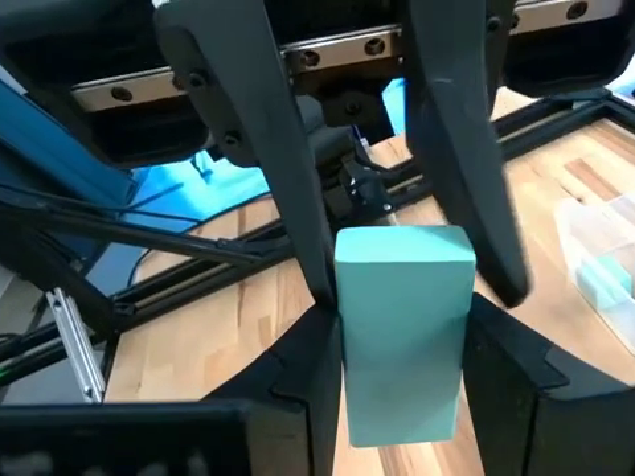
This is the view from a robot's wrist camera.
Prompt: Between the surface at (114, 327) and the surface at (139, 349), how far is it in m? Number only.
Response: 0.062

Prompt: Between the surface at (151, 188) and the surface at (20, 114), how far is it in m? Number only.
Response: 0.893

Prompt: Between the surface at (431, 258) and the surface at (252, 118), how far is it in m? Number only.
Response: 0.052

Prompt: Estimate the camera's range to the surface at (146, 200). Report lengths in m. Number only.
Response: 3.163

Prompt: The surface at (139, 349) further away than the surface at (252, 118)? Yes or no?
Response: Yes.

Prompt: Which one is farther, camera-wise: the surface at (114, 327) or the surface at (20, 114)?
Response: surface at (20, 114)

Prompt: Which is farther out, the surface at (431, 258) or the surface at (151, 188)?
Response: surface at (151, 188)

